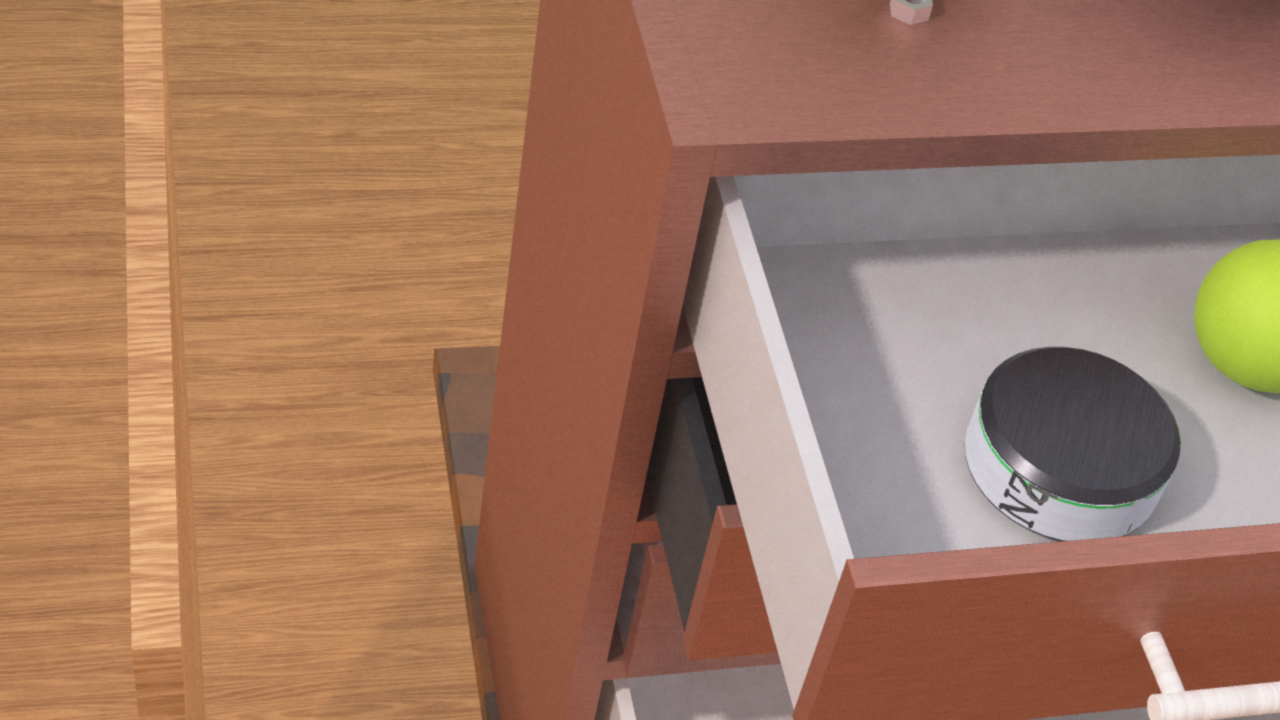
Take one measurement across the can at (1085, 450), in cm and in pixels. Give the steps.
Real size ≈ 8.3 cm
Endpoints: (976, 405), (1166, 484)
Apparent size = √((1166 - 976)² + (484 - 405)²) = 206 px
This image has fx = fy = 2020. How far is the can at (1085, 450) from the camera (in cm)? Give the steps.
Distance from the camera = focal length × real size / apparent size = 2020 × 8.3 / 206 = 81.4 cm
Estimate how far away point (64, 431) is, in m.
2.59
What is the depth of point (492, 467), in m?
1.31
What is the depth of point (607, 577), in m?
1.00
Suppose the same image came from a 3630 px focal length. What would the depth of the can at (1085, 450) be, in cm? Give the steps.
Distance from the camera = focal length × real size / apparent size = 3630 × 8.3 / 206 = 146.3 cm
